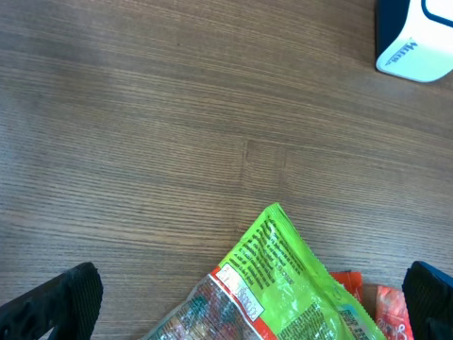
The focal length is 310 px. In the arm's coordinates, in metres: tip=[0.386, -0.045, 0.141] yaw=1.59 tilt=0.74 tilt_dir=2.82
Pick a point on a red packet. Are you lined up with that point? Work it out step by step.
Red packet: at (391, 313)
Going straight down, the gripper lands at: (194, 257)
Gap right in the picture ≈ 0.165 m
Gap up in the picture ≈ -0.045 m
Picture right, in the arm's axes = (cos(yaw), sin(yaw)) = (cos(1.59), sin(1.59)) = (-0.019, 1.000)
Picture up, in the arm's axes = (-sin(yaw), cos(yaw)) = (-1.000, -0.019)
Move = gap right × picture right + gap up × picture up = 0.165 × (-0.019, 1.000) + (-0.045) × (-1.000, -0.019) = (0.042, 0.166) m
New position = tip + move = (0.386, -0.045) + (0.042, 0.166) = (0.428, 0.121) m
Distance to move = √(0.042² + 0.166²) = 0.171 m
Lined up (within 0.02 m)? 0.171 ≥ 0.02, so no
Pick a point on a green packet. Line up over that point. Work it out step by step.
Green packet: at (269, 297)
Going straight down, the gripper lands at: (194, 257)
Gap right in the picture ≈ 0.053 m
Gap up in the picture ≈ -0.027 m
Picture right, in the arm's axes = (cos(yaw), sin(yaw)) = (cos(1.59), sin(1.59)) = (-0.019, 1.000)
Picture up, in the arm's axes = (-sin(yaw), cos(yaw)) = (-1.000, -0.019)
Move = gap right × picture right + gap up × picture up = 0.053 × (-0.019, 1.000) + (-0.027) × (-1.000, -0.019) = (0.026, 0.054) m
New position = tip + move = (0.386, -0.045) + (0.026, 0.054) = (0.412, 0.009) m
Distance to move = √(0.026² + 0.054²) = 0.060 m
Already lined up (within 0.02 m)? 0.060 ≥ 0.02, so no
